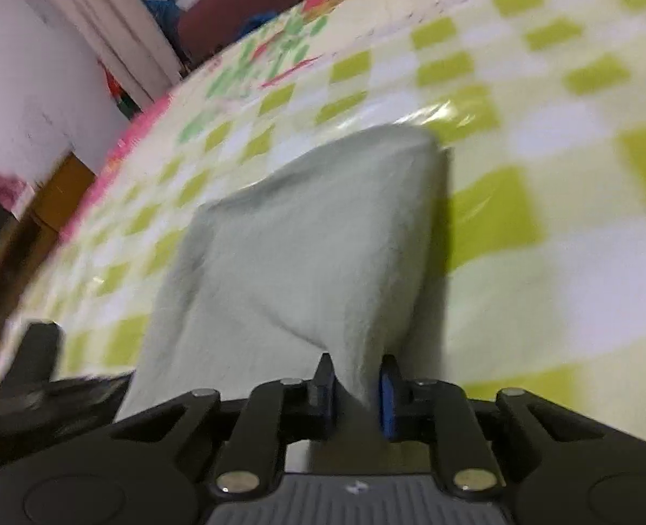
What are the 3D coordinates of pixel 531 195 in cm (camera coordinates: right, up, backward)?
(10.0, 3.3, -17.4)

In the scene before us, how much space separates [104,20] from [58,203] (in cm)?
130.3

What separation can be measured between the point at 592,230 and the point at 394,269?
9.2 cm

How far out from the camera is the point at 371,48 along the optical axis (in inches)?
17.78

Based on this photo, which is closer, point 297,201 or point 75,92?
point 297,201

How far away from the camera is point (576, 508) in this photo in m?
0.04

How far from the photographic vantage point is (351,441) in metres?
0.12

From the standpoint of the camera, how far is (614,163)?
0.509ft

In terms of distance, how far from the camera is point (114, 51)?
6.515ft

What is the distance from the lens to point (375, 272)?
6.06 inches

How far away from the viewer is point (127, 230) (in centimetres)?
54.8

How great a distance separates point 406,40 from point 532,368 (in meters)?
0.41

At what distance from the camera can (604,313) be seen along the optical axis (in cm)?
12.7

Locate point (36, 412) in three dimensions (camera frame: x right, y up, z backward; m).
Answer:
(-0.196, -0.098, -0.207)

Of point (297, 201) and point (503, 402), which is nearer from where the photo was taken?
point (503, 402)

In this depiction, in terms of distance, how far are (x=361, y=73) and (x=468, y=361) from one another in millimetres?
370

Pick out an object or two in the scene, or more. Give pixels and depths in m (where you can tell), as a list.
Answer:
- cover (604,229): 0.145 m
- pants (307,240)

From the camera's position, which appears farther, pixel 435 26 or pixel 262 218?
pixel 435 26
